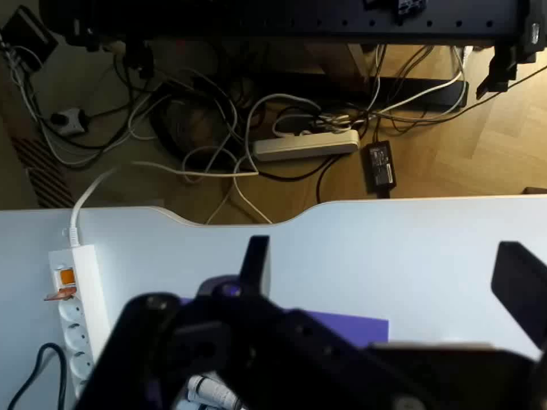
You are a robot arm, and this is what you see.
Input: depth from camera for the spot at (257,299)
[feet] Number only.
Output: 0.4
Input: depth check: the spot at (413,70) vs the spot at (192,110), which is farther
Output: spot at (192,110)
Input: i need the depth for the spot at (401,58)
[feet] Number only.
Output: 4.3
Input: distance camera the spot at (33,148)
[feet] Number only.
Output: 5.7
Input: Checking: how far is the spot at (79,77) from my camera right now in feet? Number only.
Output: 5.5
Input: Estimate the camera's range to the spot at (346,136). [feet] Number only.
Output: 4.3
